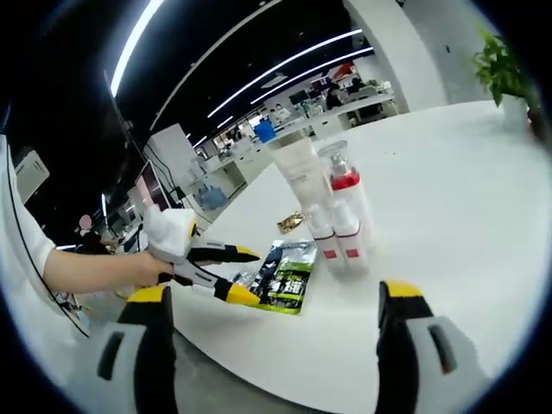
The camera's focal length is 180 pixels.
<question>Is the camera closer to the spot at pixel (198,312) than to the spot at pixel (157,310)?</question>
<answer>No</answer>
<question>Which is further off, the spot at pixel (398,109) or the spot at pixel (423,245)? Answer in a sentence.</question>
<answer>The more distant is the spot at pixel (398,109).</answer>
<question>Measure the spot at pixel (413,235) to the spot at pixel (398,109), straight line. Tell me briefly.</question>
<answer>roughly 293.5 cm</answer>
